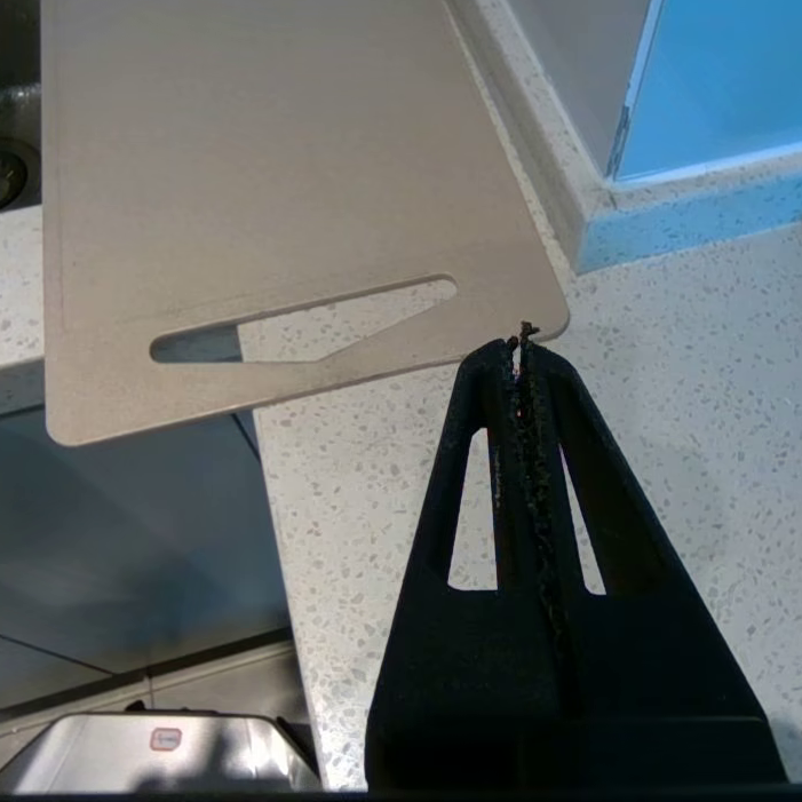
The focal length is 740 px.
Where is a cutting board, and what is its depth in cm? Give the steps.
Pixel: (282, 180)
Endpoints: (45, 212), (524, 204)
Span in the image = √((524 − 45)² + (212 − 204)²) = 479 px
Actual span ≈ 25.3 cm
Distance from the camera = focal length × actual span ÷ span in the image = 740 × 25.3 ÷ 479 = 39.1 cm
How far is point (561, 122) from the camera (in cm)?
35.9
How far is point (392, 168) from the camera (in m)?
0.400
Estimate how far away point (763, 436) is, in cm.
33.8
